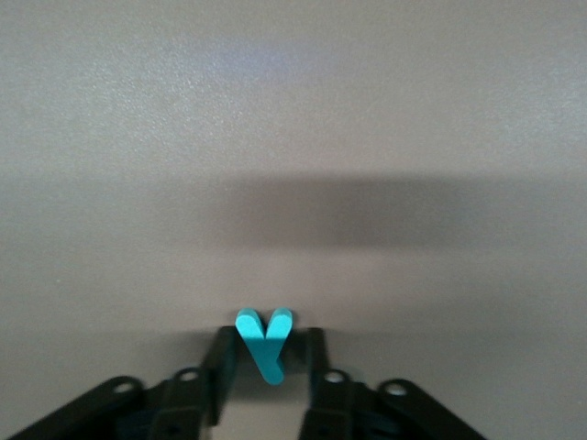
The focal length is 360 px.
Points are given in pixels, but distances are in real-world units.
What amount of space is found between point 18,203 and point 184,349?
93mm

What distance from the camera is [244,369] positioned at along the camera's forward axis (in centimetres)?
15.9

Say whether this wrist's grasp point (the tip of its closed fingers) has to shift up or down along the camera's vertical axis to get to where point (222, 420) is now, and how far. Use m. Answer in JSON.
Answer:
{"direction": "down", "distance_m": 0.033}

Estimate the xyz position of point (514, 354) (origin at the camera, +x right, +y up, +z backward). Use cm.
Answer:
(9.8, -5.9, -15.7)

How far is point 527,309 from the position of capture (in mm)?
153

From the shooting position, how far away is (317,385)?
11.5 centimetres

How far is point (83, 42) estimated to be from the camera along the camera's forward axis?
5.33 inches

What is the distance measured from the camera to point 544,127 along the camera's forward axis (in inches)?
5.52

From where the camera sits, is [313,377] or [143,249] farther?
[143,249]

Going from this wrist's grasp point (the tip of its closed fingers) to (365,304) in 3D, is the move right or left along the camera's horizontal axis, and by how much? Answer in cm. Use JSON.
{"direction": "right", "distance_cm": 4.1}

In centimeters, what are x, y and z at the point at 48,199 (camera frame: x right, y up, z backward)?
(-10.3, 0.9, -14.6)

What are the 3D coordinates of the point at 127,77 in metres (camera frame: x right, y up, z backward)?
(-0.066, 0.056, -0.138)

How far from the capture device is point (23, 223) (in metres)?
0.148

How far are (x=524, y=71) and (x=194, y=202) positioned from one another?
14.0 cm

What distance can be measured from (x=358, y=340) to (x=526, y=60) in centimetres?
13.2

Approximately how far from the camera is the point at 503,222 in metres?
0.147

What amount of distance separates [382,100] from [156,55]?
0.090m

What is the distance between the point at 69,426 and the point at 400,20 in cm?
17.0

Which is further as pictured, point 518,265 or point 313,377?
point 518,265

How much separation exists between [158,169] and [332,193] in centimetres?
7.2

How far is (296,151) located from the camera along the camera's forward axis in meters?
0.142

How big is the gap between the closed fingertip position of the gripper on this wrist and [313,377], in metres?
0.044

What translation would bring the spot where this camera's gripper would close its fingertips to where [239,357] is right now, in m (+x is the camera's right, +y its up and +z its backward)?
(-0.014, -0.001, 0.006)

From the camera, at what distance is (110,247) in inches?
5.89
